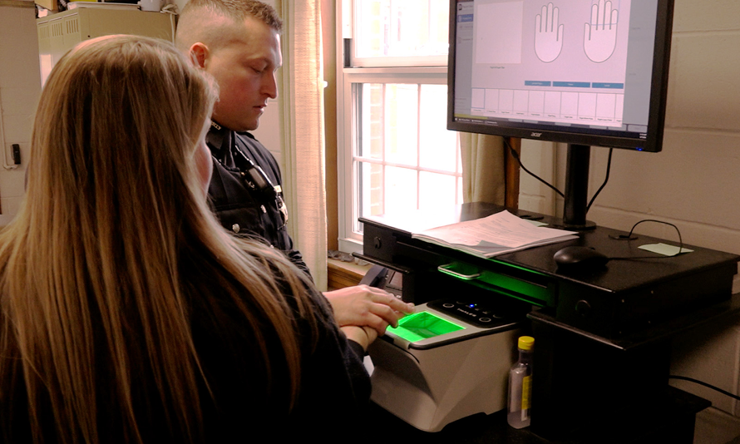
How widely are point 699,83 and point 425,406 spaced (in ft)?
2.97

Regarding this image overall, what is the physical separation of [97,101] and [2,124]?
4.21 metres

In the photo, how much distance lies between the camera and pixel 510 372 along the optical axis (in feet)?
3.93

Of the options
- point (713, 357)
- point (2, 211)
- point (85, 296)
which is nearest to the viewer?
point (85, 296)

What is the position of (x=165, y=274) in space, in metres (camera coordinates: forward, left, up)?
(0.74, 0.23, -0.06)

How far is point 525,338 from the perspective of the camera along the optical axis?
1173 mm

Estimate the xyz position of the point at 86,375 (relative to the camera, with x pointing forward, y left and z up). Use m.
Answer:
(0.70, 0.30, -0.16)

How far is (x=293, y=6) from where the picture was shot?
2.42 m

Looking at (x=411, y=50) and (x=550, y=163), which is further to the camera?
(x=411, y=50)

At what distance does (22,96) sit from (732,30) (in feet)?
14.3

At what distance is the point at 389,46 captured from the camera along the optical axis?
95.9 inches

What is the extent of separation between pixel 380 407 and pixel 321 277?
1324 mm

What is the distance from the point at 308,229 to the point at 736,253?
1.54 metres

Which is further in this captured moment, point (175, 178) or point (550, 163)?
point (550, 163)

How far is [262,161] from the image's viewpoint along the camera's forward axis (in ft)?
6.07

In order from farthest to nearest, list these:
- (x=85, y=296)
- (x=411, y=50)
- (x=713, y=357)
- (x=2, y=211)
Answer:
1. (x=2, y=211)
2. (x=411, y=50)
3. (x=713, y=357)
4. (x=85, y=296)

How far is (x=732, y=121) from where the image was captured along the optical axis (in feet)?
4.42

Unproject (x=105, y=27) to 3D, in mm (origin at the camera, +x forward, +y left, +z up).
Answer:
(3050, 1234, 905)

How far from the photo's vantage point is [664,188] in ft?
4.85

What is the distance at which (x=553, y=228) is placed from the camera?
1.39 metres

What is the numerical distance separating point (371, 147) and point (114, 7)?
150 cm

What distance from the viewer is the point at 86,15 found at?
300 cm
